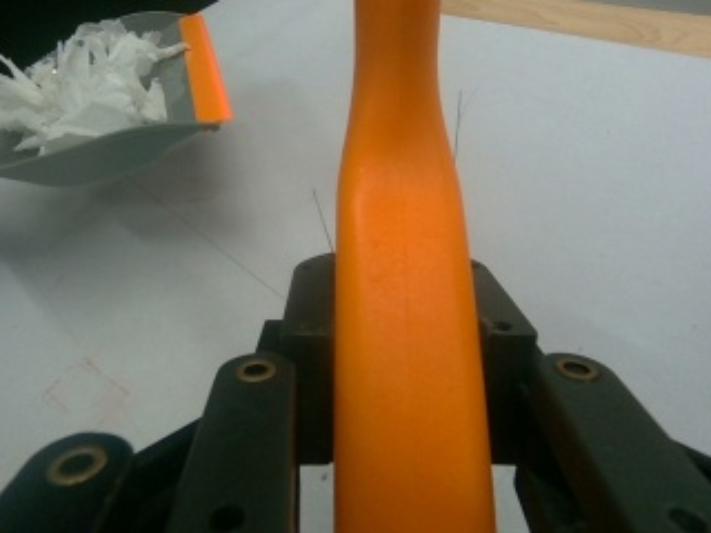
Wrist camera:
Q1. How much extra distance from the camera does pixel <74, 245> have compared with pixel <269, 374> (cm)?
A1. 24.4 centimeters behind.

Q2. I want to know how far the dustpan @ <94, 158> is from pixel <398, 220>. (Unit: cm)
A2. They're about 21.8 centimeters apart.

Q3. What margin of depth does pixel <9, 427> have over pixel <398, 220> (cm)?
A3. 14.8 centimeters farther.

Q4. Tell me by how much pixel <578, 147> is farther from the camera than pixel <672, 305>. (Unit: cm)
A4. Just about 7.6 centimeters.

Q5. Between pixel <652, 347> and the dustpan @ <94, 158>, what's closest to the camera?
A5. Pixel <652, 347> is in front.

